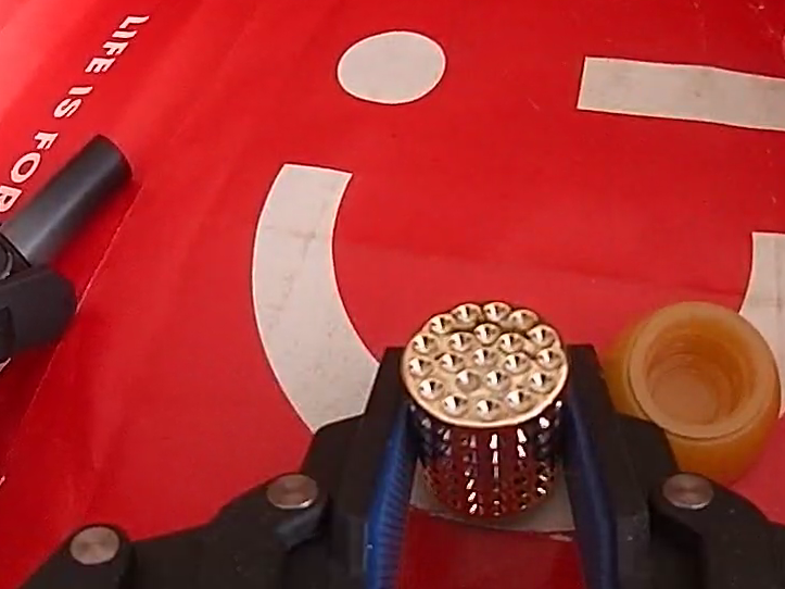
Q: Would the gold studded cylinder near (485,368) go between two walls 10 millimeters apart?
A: no
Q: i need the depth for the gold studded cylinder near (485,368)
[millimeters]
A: ~98 millimeters
